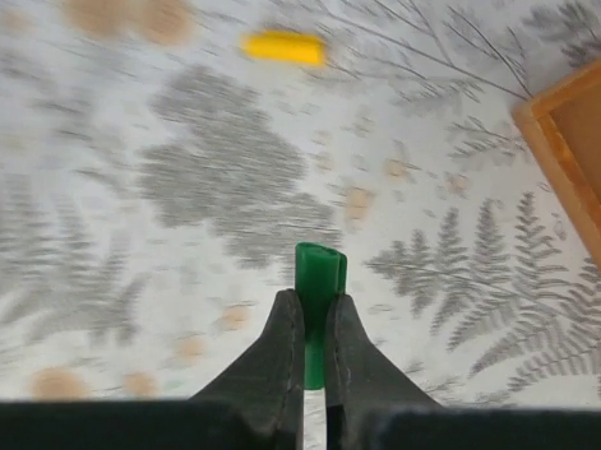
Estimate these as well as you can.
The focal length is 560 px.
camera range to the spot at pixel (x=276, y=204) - 30.1 centimeters
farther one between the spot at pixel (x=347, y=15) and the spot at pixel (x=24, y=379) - the spot at pixel (x=24, y=379)
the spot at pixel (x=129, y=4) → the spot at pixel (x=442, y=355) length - 25.2 centimeters
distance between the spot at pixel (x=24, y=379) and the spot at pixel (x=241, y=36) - 25.2 centimeters
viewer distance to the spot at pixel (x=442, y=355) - 29.3 centimeters
